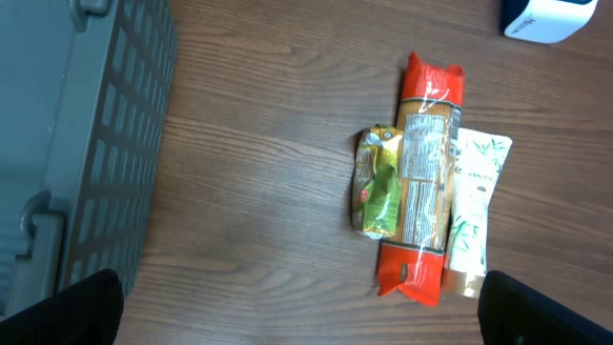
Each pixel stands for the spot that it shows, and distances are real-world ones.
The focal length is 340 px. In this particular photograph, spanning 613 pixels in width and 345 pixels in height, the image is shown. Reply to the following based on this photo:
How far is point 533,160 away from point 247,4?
443 millimetres

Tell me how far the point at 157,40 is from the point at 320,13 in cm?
23.8

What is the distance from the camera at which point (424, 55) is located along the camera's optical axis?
0.47 metres

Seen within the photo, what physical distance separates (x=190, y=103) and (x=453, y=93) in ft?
1.08

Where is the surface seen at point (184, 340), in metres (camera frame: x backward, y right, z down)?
(-0.404, -0.146, 0.201)

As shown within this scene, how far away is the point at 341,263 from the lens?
0.43 meters

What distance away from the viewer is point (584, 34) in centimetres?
50.4

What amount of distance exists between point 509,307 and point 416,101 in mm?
377

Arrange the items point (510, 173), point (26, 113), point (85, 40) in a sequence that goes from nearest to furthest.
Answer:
1. point (85, 40)
2. point (26, 113)
3. point (510, 173)

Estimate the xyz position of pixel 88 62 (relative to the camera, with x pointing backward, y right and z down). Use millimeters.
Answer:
(-180, -118, -60)

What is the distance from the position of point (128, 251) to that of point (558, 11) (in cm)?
57.2

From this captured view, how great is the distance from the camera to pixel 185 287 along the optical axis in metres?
0.41

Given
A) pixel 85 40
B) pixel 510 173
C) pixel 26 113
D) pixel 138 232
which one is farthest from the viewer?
pixel 510 173

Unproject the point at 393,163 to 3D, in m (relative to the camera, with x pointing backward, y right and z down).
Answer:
(-0.393, 0.099, -0.010)

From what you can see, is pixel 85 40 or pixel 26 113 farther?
pixel 26 113

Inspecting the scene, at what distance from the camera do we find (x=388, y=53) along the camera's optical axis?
462 millimetres

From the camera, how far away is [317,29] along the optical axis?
452 millimetres

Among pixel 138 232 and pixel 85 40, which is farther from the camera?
pixel 138 232

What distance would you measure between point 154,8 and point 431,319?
46.4 cm

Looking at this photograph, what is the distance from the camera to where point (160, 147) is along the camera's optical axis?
40.7 centimetres

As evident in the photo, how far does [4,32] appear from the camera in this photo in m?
0.39

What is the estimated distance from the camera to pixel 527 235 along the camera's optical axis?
1.538 feet

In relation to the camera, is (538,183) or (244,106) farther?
(538,183)
